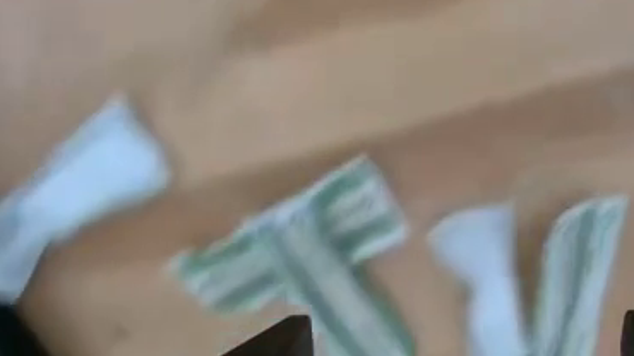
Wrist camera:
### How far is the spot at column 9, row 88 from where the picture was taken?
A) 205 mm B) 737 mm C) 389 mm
A) 205 mm

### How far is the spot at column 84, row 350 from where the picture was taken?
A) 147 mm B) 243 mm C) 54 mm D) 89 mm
B) 243 mm

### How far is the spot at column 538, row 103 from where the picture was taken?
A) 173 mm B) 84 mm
A) 173 mm

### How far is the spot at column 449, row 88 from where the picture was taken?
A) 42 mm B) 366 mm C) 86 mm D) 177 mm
D) 177 mm

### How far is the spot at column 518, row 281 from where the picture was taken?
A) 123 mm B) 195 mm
B) 195 mm

